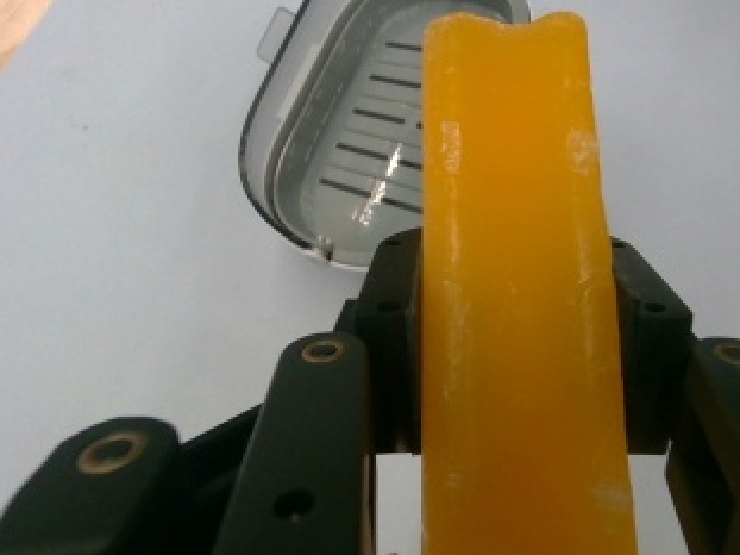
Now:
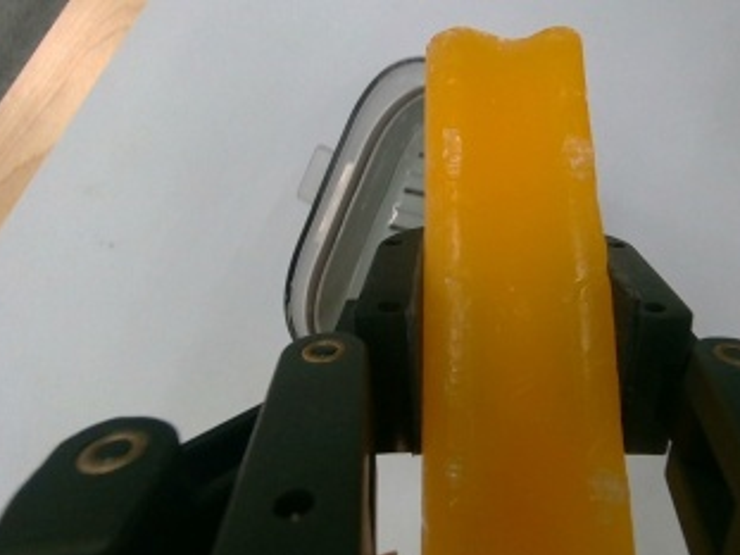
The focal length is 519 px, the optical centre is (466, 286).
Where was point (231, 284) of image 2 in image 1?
[205, 175]
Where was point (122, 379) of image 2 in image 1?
[97, 262]
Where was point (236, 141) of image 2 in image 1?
[214, 40]
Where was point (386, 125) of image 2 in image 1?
[351, 6]
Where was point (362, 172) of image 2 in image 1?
[328, 55]
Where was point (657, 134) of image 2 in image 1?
[624, 40]
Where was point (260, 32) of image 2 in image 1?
out of view
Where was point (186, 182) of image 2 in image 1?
[164, 78]
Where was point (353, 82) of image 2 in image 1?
out of view
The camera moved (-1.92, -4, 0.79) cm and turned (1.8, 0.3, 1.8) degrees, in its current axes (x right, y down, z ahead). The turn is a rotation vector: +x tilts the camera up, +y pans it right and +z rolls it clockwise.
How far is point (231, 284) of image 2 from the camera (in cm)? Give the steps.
Same point in image 1: (205, 175)
Lens distortion: small
Without the rotation = (205, 175) rotated by (-1.8, -0.3, -1.8) degrees = (200, 200)
Parallax in y = 200 - 284 = -84 px
Pixels from centre = 200 - 286 = -86 px
Depth = (focal length × move down - pixels from centre × move ahead) / parallax = (519 × (-4) - (-86) × 0.79) / (-84) = (-2076 - (-67.94)) / (-84) = -2008.06 / (-84) = 23.9 cm
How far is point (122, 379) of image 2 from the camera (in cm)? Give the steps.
Same point in image 1: (97, 262)
Lens distortion: small
Without the rotation = (97, 262) rotated by (-1.8, -0.3, -1.8) degrees = (93, 290)
Parallax in y = 290 - 379 = -89 px
Pixels from centre = 290 - 286 = 4 px
Depth = (focal length × move down - pixels from centre × move ahead) / parallax = (519 × (-4) - 4 × 0.79) / (-89) = (-2076 - 3.16) / (-89) = -2079.16 / (-89) = 23.4 cm
